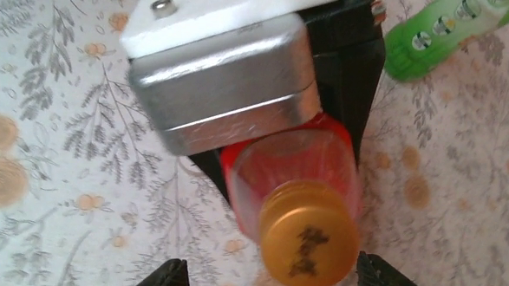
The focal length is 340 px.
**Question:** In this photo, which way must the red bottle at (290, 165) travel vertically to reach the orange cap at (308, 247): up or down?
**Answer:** Down.

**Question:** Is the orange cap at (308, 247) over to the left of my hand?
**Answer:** Nope.

